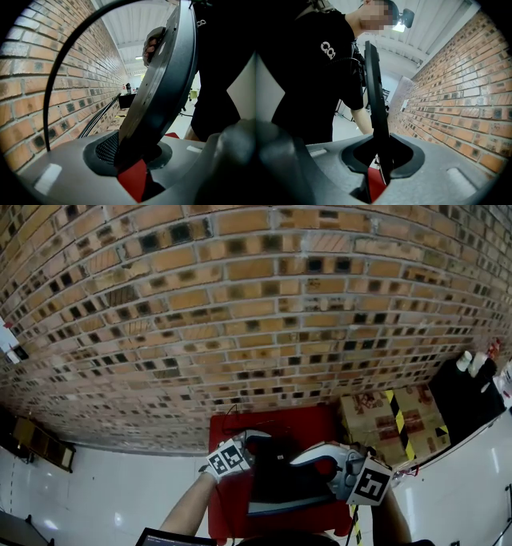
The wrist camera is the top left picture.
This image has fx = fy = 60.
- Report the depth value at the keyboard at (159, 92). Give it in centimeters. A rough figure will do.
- ~5 centimeters.
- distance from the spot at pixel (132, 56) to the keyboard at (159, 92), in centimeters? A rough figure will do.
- ~390 centimeters.
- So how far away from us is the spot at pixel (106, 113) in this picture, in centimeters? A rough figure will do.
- ~58 centimeters.
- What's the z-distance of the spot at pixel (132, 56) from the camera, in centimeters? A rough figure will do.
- ~300 centimeters.
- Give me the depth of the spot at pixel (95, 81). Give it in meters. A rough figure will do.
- ~0.46 meters.
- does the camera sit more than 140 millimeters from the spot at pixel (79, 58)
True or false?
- True.
